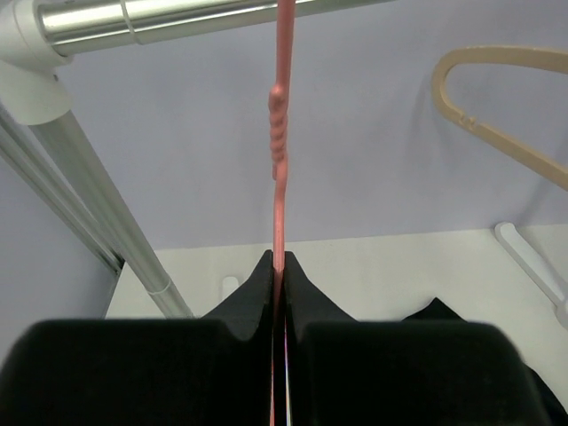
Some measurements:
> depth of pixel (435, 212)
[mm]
~618 millimetres.
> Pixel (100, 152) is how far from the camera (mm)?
~519 millimetres.
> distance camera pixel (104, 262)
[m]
~0.698 metres.
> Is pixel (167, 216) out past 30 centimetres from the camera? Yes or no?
Yes.
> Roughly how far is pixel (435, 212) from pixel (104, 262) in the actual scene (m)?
~0.649 metres.
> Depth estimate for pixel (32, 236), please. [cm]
~52.9 centimetres.
